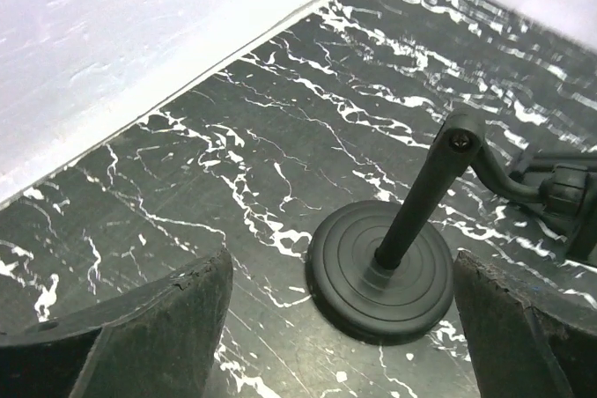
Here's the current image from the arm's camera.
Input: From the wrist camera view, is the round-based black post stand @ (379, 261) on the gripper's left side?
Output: No.
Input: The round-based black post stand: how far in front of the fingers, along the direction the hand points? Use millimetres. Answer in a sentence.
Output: The round-based black post stand is 64 mm ahead.
